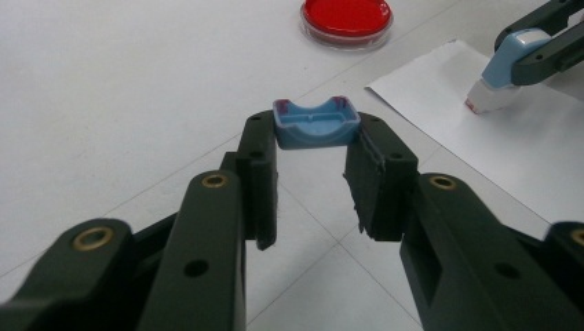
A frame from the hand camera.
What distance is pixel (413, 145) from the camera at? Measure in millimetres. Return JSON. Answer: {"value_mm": 187}
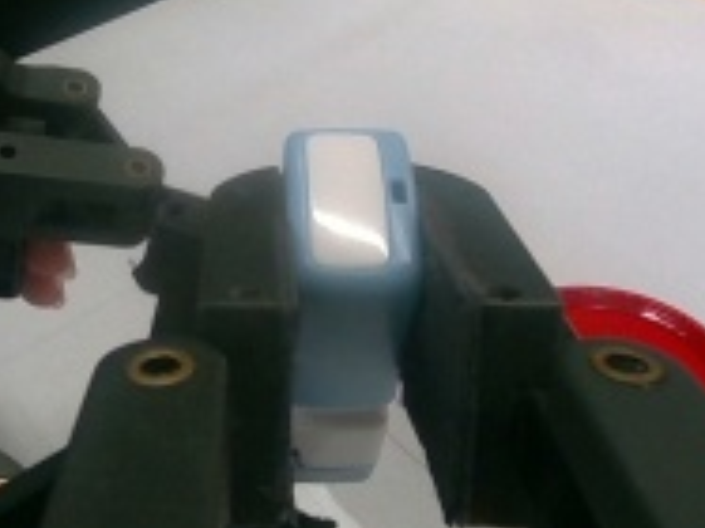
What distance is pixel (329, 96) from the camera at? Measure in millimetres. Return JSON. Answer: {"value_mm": 398}
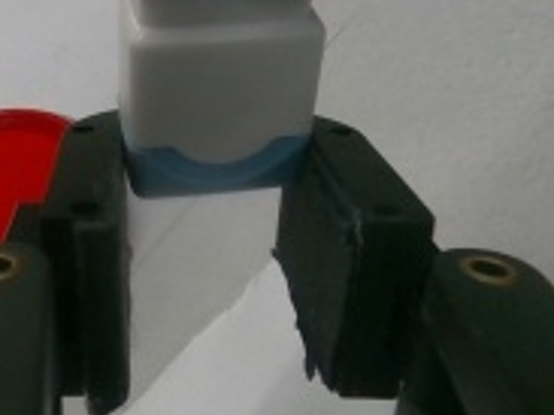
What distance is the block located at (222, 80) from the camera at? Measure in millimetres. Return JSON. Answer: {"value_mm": 100}
